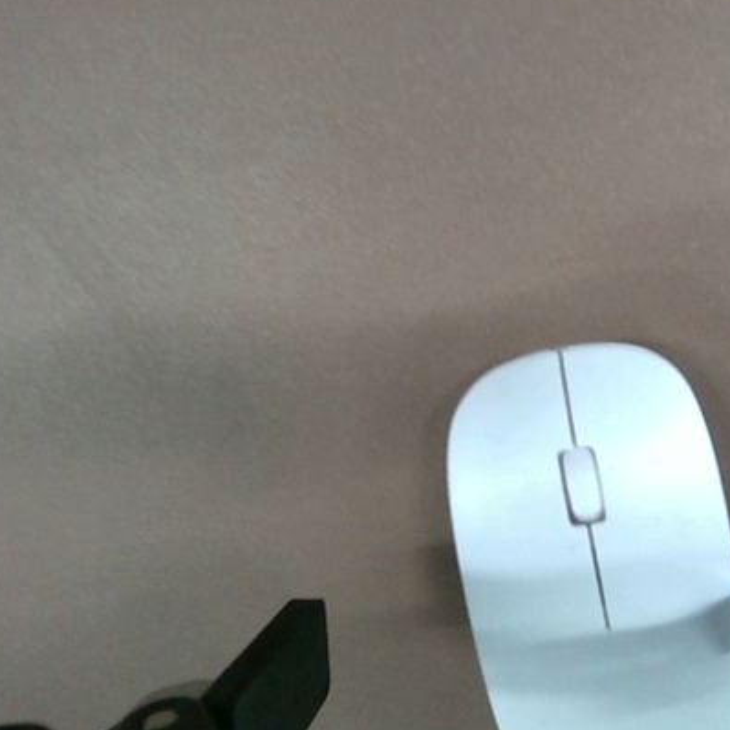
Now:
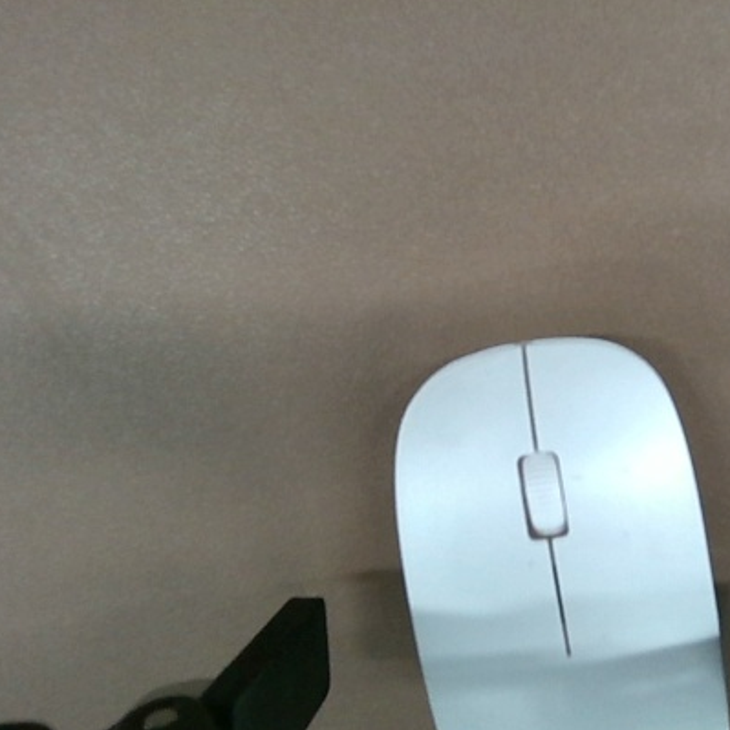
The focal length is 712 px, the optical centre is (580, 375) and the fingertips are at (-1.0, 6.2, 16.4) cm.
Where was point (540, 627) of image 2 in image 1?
[581, 603]
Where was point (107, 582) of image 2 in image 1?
[184, 574]
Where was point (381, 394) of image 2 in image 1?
[431, 398]
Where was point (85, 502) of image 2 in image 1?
[163, 501]
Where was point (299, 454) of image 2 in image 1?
[357, 454]
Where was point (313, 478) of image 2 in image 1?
[371, 475]
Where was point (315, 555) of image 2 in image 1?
[374, 544]
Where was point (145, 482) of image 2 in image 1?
[218, 482]
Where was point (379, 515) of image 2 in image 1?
[433, 507]
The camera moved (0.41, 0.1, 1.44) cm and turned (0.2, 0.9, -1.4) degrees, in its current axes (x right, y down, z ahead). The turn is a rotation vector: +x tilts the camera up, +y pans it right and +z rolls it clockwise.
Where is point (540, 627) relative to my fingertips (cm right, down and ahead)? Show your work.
Same point in image 1: (581, 603)
Lens distortion: small
Without the rotation = (581, 603) rotated by (-0.2, -0.9, 1.4) degrees = (564, 606)
Disparity in x = 564 - 540 = 24 px
Pixels from centre = 564 - 580 = -16 px
Depth = (focal length × move right - pixels from centre × move ahead) / disparity = (712 × 0.41 - (-16) × 1.44) / 24 = (291.92 - (-23.04)) / 24 = 314.96 / 24 = 13.1 cm
Right of the camera = (x - centre x) × depth / focal length = (540 - 580) × 13.1 / 712 = -0.7 cm
Down from the camera = (y - centre y) × depth / focal length = (627 - 375) × 13.1 / 712 = 4.6 cm
Offset = (right, down, depth) - fingertips = (-0.7, 4.6, 13.1) - (-1.0, 6.2, 16.4) = (0.3, -1.6, -3.3) cm
Between the fingers? no
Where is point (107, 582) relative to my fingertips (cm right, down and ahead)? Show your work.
Same point in image 1: (184, 574)
Lens distortion: small
Without the rotation = (184, 574) rotated by (-0.2, -0.9, 1.4) degrees = (164, 569)
Disparity in x = 164 - 107 = 57 px
Pixels from centre = 164 - 580 = -416 px
Depth = (focal length × move right - pixels from centre × move ahead) / disparity = (712 × 0.41 - (-416) × 1.44) / 57 = (291.92 - (-599.04)) / 57 = 890.96 / 57 = 15.6 cm
Right of the camera ≈ -10.5 cm
Down from the camera ≈ 4.6 cm
Offset = (right, down, depth) - fingertips = (-10.5, 4.6, 15.6) - (-1.0, 6.2, 16.4) = (-9.5, -1.6, -0.8) cm
Between the fingers? no
